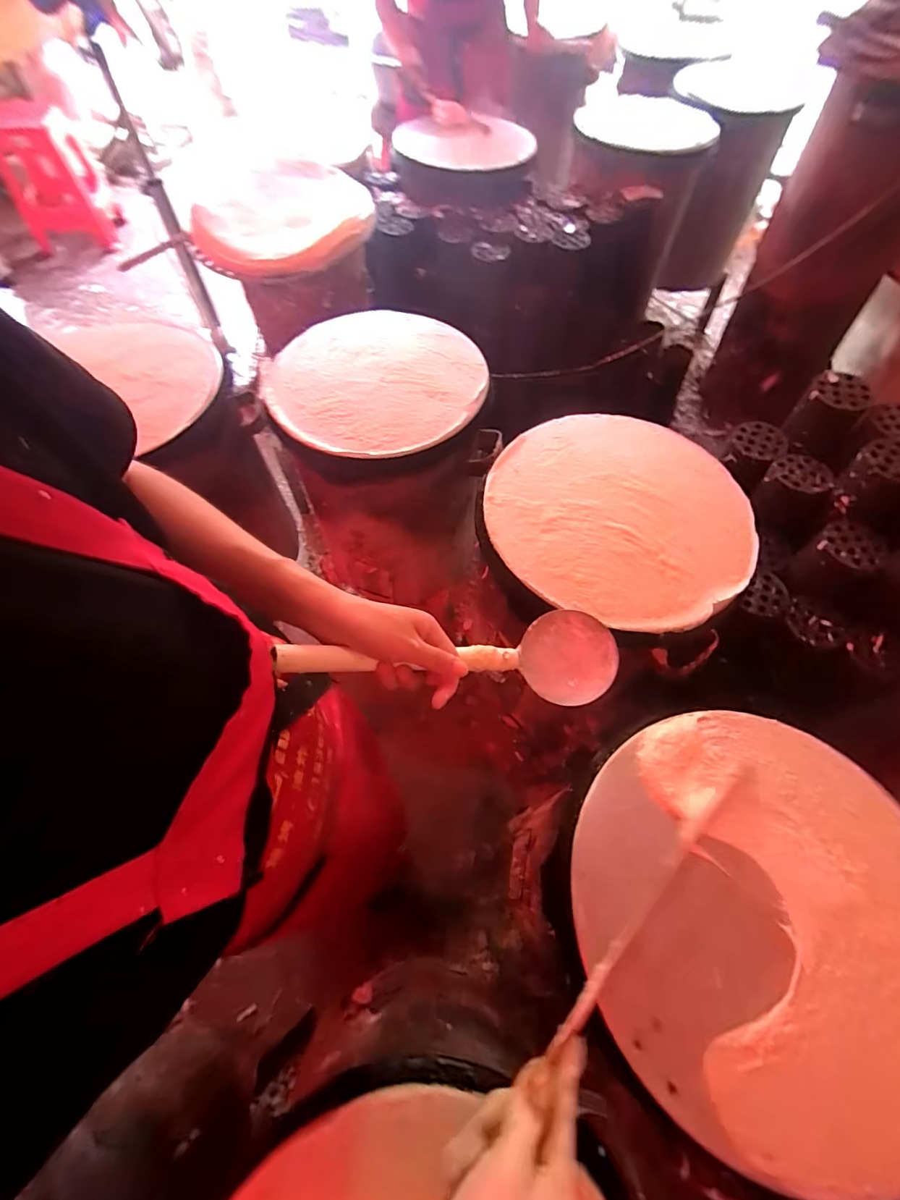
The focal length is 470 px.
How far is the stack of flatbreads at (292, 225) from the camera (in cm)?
99.4
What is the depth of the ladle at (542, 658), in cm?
41.5
